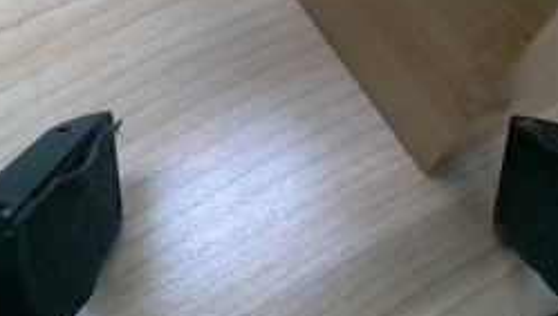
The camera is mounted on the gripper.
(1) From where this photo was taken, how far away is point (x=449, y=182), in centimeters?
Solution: From where the picture was taken, point (x=449, y=182) is about 10.9cm away.
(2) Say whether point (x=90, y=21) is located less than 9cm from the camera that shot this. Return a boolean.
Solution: false
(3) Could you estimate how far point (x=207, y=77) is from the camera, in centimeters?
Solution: The z-distance from the camera to point (x=207, y=77) is 11.7cm.
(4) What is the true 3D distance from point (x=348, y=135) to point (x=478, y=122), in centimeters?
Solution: The real-world distance between point (x=348, y=135) and point (x=478, y=122) is approximately 3.0cm.
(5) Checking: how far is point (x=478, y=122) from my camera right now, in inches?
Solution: Point (x=478, y=122) is at a depth of 3.6in.
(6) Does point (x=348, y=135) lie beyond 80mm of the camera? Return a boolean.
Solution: true
